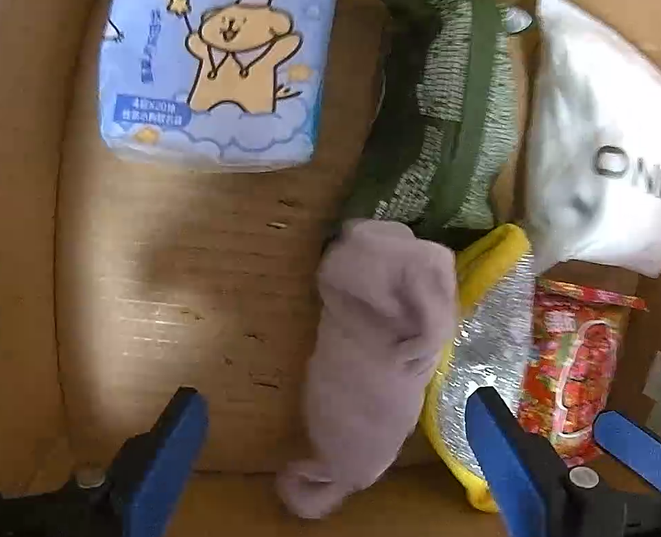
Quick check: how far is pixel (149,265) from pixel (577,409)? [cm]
roughly 20.8 centimeters
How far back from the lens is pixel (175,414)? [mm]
That's 94 millimeters.
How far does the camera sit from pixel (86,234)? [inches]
5.6 inches.
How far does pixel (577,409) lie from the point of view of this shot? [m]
The camera is 0.176 meters from pixel (577,409).
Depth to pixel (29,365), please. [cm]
Depth: 11.5 centimeters.
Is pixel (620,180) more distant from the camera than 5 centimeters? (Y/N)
Y.
